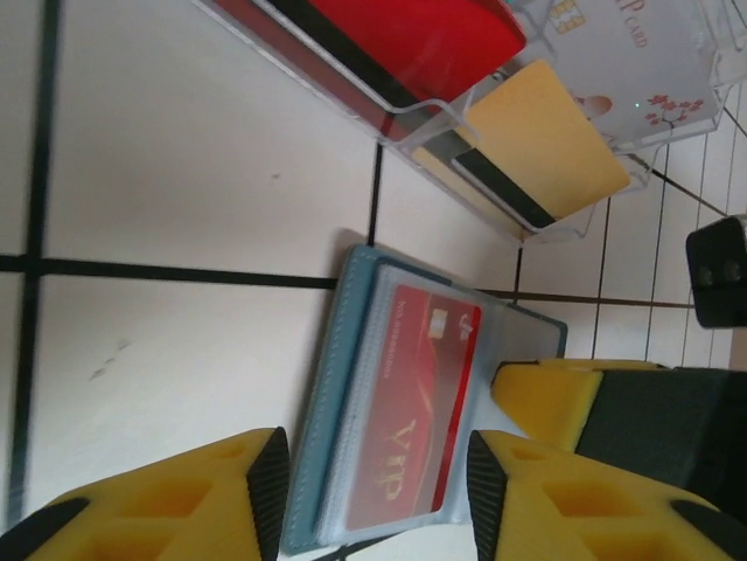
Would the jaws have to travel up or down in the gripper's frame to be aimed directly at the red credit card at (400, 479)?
down
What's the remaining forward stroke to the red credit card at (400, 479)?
approximately 5.1 centimeters
